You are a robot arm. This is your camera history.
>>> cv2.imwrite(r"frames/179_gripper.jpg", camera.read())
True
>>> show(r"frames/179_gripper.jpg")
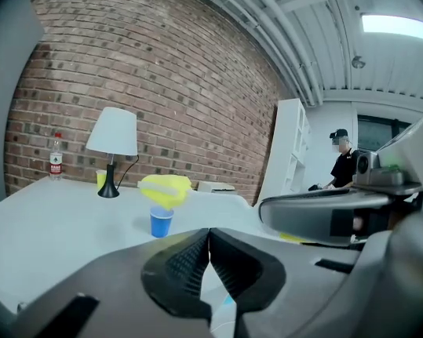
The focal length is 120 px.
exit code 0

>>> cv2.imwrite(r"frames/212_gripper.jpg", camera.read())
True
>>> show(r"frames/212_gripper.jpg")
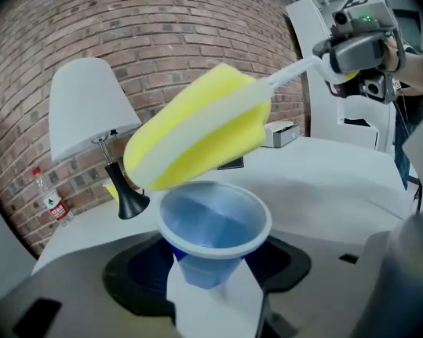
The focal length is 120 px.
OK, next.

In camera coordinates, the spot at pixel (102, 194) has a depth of 330 mm.
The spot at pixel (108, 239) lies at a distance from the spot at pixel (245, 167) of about 416 mm.
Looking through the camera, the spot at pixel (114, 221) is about 242 mm away.
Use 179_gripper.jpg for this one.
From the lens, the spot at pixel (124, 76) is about 440 mm away.
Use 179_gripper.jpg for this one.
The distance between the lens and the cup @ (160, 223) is 280 mm.
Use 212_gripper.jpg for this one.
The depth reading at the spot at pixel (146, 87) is 322 mm.
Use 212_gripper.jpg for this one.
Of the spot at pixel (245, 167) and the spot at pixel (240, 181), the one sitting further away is the spot at pixel (245, 167).
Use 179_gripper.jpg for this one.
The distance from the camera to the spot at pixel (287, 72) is 1354 mm.
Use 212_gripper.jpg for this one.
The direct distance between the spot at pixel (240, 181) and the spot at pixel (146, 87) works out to 425 mm.
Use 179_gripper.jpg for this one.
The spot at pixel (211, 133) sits 846 mm from the camera.
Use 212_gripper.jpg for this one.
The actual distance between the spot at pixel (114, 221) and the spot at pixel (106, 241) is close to 67 mm.
